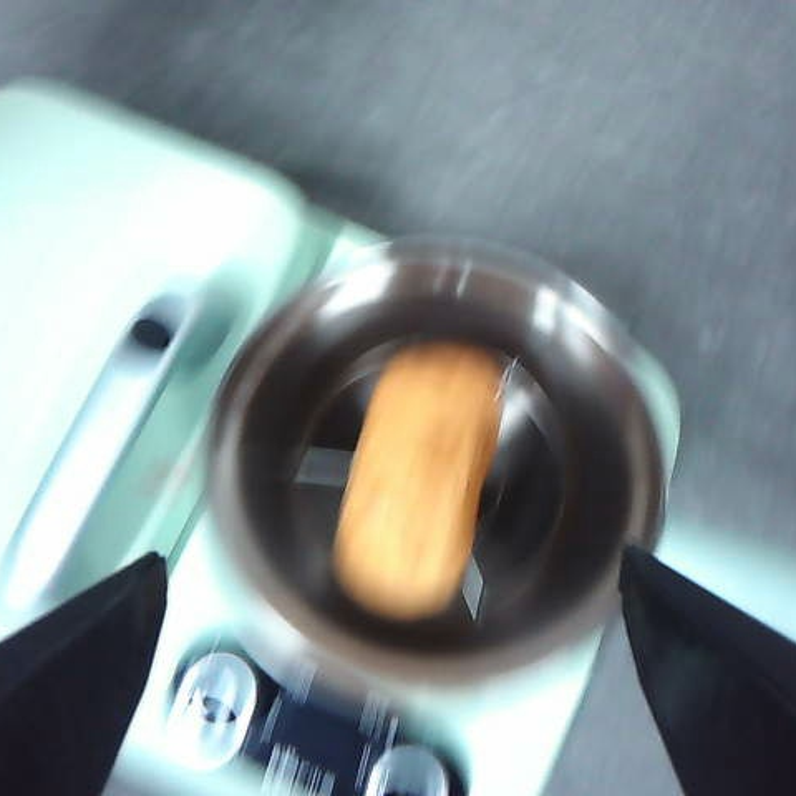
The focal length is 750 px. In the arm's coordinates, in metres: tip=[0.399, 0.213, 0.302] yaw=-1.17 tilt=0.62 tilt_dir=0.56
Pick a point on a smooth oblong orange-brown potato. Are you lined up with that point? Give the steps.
Smooth oblong orange-brown potato: pixel (417, 475)
Going straight down, the gripper lands at: (437, 578)
Gap right in the picture: about -0.006 m
Gap up in the picture: about 0.033 m
Picture right, in the arm's axes = (cos(yaw), sin(yaw)) = (cos(-1.17), sin(-1.17)) = (0.390, -0.921)
Picture up, in the arm's axes = (-sin(yaw), cos(yaw)) = (0.921, 0.390)
Move = gap right * picture right + gap up * picture up = -0.006 * (0.390, -0.921) + 0.033 * (0.921, 0.390) = (0.028, 0.018) m
Goal = tip + move = (0.399, 0.213) + (0.028, 0.018) = (0.427, 0.231) m
Length of the move = sqrt(0.028^2 + 0.018^2) = 0.033 m
Lined up (within 0.02 m)? 0.033 >= 0.02, so no
